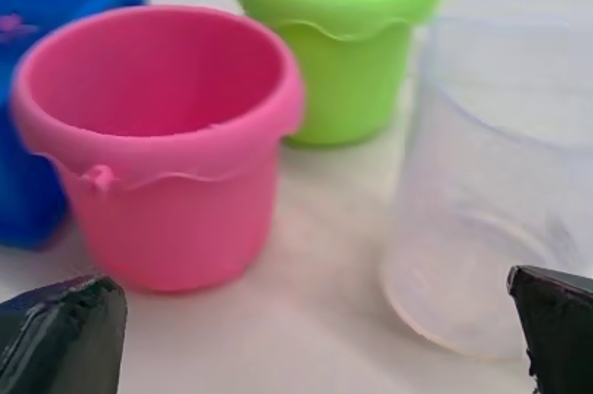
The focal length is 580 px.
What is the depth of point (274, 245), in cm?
28.5
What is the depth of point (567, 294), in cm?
8.2
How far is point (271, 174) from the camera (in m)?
0.245
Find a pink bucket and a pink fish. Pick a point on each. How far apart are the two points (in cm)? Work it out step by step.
Pink bucket: pixel (150, 190), depth ≈ 20.2 cm
Pink fish: pixel (2, 26), depth ≈ 36.7 cm
Offset across the image ≈ 19.2 cm
Depth offset = 36.7 − 20.2 = 16.5 cm
Total distance = √(offset across the image² + depth offset²) = √(19.2² + 16.5²) = 25.3 cm
